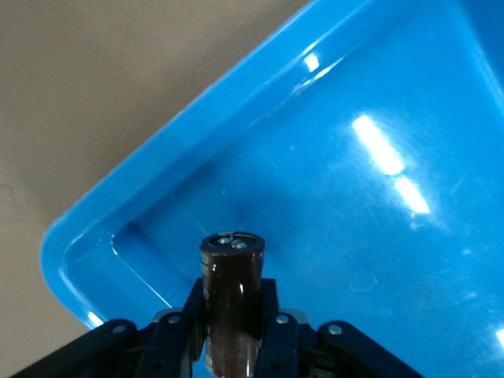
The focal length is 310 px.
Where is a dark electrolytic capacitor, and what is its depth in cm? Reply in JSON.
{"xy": [231, 255], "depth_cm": 12.3}
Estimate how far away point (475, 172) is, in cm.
15.4
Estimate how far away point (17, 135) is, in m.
0.163
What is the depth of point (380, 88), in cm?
14.2
